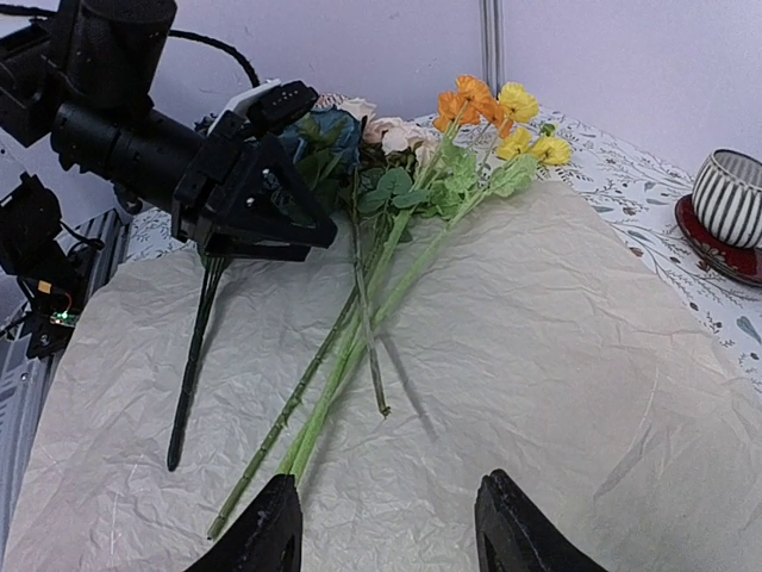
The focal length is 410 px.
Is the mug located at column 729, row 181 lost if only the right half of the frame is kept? no
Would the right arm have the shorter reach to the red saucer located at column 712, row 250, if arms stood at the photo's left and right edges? yes
